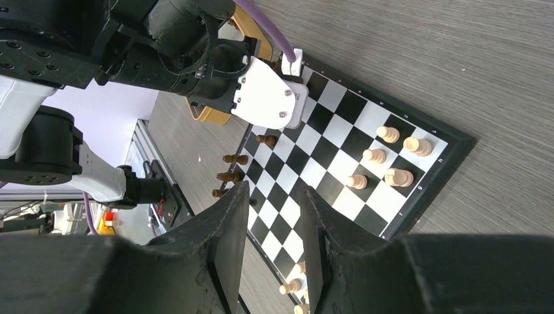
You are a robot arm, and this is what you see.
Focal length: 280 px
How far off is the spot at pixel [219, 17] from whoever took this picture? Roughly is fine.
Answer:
19 cm.
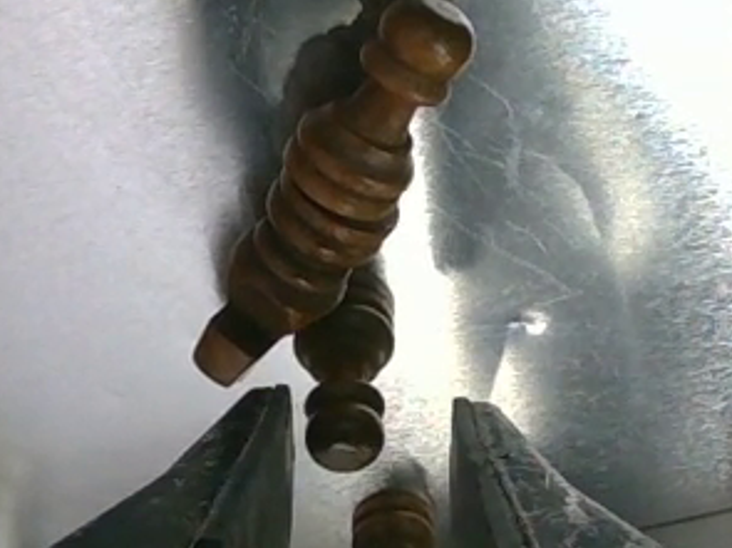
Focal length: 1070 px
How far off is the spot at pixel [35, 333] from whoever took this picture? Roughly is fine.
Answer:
17 cm.
